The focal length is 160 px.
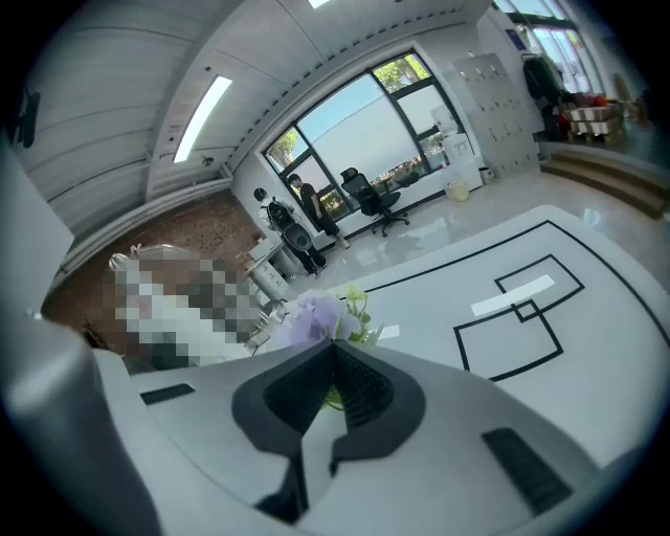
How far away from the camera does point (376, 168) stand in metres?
2.533

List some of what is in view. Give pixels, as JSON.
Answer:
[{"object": "blooms", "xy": [314, 315]}]

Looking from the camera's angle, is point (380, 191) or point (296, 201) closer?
point (380, 191)

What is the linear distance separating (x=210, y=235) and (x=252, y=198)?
1202 millimetres

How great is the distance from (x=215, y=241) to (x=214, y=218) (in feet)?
1.676

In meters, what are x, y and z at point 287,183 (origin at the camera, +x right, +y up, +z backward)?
(-1.029, 1.720, -3.045)

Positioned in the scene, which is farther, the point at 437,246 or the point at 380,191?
the point at 380,191

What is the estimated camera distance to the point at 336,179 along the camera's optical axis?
2.819m

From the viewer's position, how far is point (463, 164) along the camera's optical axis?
162.4 centimetres

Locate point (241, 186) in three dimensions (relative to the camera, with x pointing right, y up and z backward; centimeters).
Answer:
(-209.9, 173.4, -298.5)

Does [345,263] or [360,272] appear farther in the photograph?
[345,263]

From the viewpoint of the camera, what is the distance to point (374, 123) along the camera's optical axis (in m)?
2.104

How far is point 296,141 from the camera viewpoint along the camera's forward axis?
8.376 ft

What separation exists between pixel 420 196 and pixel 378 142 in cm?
117.6

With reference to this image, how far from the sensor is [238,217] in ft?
10.092

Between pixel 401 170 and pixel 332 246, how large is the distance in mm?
1957

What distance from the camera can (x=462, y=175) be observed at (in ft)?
5.619

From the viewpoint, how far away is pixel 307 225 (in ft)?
11.085
